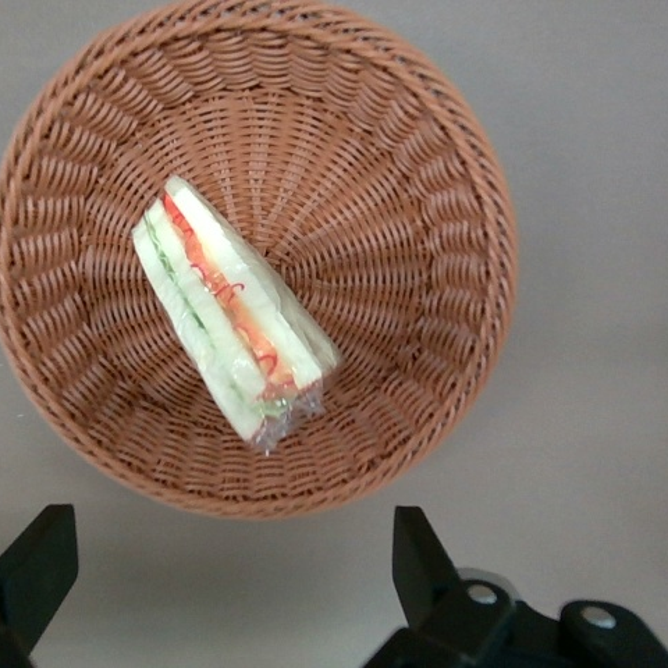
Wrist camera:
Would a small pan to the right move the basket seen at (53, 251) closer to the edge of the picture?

yes

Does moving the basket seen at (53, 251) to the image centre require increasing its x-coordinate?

yes

